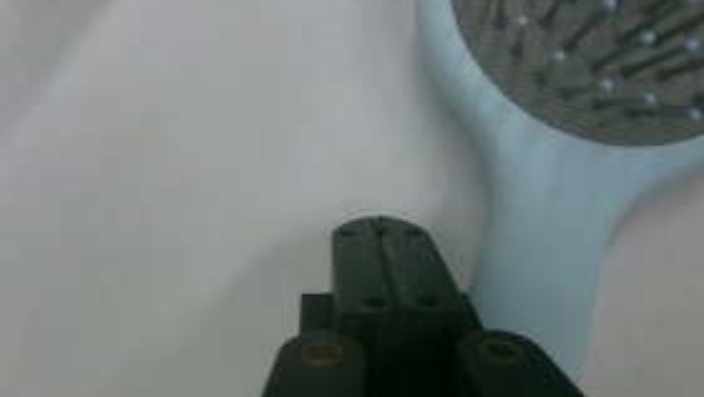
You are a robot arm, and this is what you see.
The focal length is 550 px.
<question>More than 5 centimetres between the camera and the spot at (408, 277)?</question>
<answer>yes</answer>
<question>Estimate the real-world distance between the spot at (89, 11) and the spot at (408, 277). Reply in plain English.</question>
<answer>The actual distance between the spot at (89, 11) and the spot at (408, 277) is close to 10.2 centimetres.</answer>
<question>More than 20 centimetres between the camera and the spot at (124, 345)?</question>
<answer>no</answer>
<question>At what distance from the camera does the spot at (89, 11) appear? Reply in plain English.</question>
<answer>From where the picture was taken, the spot at (89, 11) is about 12.8 centimetres away.</answer>
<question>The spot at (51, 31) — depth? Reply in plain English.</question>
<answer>As far as I can tell, the spot at (51, 31) is 12.7 centimetres from the camera.</answer>
